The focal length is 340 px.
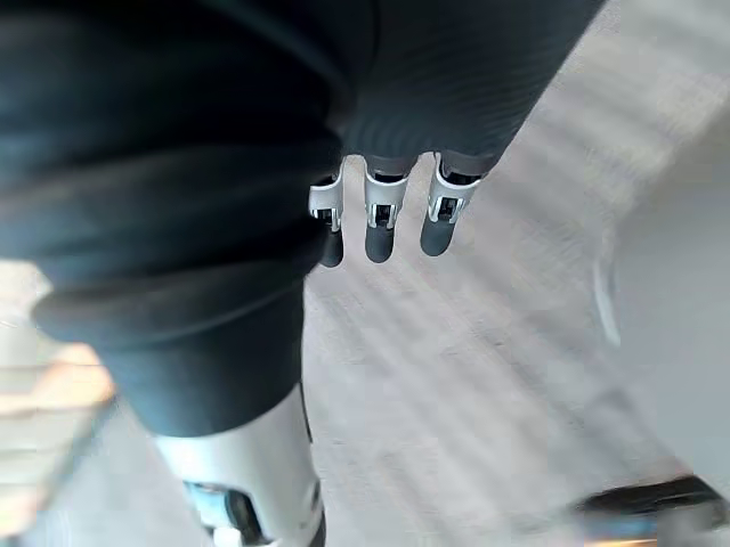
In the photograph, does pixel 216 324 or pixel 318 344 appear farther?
pixel 318 344

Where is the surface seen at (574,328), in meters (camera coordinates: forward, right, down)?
(0.506, 0.319, 0.061)

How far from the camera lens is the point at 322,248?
68 mm

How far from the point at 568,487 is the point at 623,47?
25.92 inches

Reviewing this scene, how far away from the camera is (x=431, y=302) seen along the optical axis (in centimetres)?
61.1

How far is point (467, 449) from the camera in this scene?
557 mm

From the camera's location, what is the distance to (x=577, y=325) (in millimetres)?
505

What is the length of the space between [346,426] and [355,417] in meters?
0.03

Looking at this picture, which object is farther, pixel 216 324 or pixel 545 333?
pixel 545 333

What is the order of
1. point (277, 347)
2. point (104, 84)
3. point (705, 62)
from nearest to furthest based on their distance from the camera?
point (104, 84), point (277, 347), point (705, 62)

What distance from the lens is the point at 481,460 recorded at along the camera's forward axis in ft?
1.78

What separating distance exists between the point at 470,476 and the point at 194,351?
0.61m

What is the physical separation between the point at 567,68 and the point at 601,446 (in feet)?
1.89

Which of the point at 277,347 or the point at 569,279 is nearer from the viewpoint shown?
the point at 277,347

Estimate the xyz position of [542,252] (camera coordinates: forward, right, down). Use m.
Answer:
(0.539, 0.290, -0.055)

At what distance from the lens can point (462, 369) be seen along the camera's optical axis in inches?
22.58

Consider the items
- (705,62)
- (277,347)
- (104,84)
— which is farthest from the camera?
(705,62)

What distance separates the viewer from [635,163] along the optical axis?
49.5cm

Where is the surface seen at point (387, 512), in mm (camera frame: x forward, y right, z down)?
(608, 53, 397)

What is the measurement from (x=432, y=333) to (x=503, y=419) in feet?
0.56

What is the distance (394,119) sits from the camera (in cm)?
7.9

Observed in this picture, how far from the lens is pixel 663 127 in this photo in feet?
1.58

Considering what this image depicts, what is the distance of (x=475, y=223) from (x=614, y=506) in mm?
448
